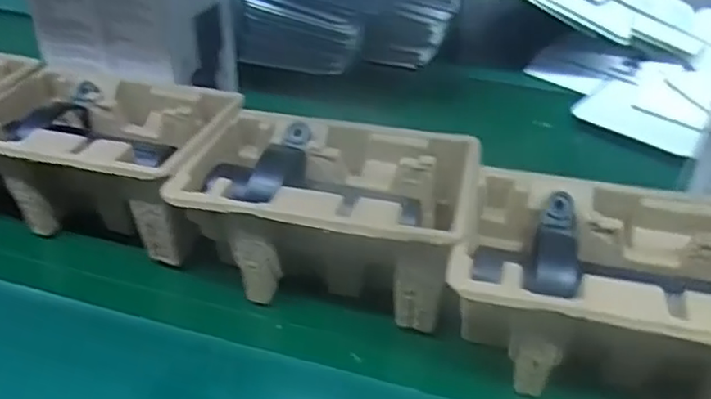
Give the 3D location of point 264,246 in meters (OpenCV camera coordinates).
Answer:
(-0.072, 0.037, 0.512)

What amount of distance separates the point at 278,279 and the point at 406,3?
0.473m

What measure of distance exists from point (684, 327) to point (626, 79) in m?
0.553

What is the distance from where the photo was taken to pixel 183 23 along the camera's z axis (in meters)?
0.602

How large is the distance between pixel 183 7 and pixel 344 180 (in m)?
0.226

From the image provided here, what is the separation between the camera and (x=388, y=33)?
0.857m

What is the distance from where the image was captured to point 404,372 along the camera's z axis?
1.602 feet

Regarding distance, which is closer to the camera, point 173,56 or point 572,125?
point 173,56

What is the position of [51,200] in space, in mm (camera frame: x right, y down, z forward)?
(-274, 1, 583)

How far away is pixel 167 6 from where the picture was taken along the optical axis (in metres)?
0.578

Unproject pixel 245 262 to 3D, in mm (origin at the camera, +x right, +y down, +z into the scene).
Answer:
(-88, 51, 515)

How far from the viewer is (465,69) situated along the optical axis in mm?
883

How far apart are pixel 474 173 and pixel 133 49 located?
13.43 inches

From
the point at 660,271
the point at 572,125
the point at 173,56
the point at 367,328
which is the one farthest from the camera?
the point at 572,125

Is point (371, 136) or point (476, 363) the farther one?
point (371, 136)

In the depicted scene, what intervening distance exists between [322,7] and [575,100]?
344mm

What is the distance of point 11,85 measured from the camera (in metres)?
0.613

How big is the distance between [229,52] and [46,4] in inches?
7.36

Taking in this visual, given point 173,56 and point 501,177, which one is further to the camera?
point 173,56

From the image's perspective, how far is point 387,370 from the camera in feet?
1.607

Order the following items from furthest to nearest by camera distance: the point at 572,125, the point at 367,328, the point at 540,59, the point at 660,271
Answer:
the point at 540,59, the point at 572,125, the point at 367,328, the point at 660,271

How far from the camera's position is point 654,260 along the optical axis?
0.477m

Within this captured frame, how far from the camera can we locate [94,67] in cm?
63.1
